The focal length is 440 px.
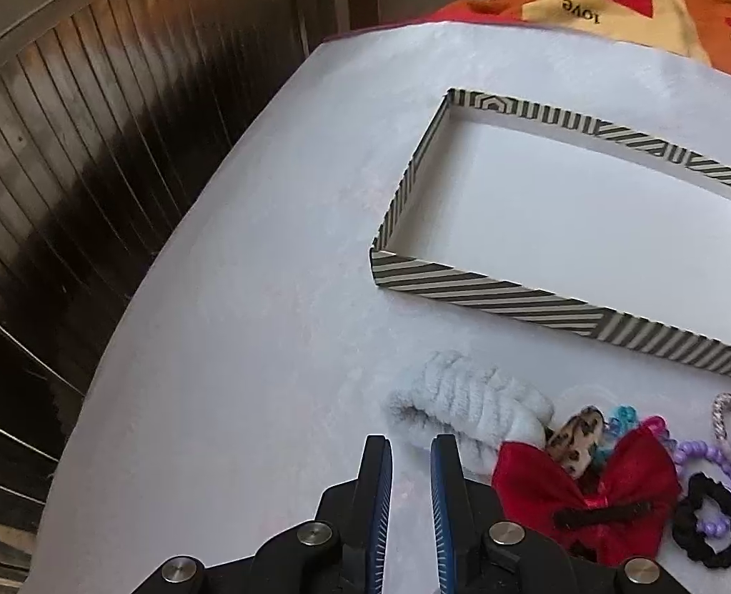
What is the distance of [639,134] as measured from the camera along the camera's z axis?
334mm

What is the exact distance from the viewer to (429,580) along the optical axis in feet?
0.606

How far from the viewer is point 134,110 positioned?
38.1 cm

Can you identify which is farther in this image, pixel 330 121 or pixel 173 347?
pixel 330 121

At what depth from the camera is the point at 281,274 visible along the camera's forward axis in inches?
12.04

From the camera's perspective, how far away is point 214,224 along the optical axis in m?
0.343

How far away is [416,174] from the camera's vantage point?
32.9 centimetres

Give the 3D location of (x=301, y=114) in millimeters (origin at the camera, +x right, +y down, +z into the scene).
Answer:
(-70, -190, 428)

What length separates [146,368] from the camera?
0.891ft

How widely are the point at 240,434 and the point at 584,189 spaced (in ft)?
1.071

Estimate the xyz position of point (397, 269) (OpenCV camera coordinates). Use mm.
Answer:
(20, -17, 269)

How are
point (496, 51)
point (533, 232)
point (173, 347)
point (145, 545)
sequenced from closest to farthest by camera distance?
point (145, 545)
point (173, 347)
point (533, 232)
point (496, 51)

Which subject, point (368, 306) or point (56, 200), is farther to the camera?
point (56, 200)

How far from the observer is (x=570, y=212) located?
1.053 ft

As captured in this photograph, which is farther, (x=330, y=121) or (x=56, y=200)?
(x=330, y=121)

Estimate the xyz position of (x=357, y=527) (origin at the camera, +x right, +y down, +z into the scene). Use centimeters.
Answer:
(-0.2, 4.5, 7.9)

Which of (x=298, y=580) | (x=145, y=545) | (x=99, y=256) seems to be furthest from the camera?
(x=99, y=256)

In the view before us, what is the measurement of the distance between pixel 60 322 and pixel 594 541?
44.6 centimetres

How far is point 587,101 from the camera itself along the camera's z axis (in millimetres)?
391

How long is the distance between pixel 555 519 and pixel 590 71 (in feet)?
1.516

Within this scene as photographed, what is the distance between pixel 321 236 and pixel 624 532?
27.3 cm

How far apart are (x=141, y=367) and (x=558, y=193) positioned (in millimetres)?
347

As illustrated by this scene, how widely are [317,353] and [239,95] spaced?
1.467 feet
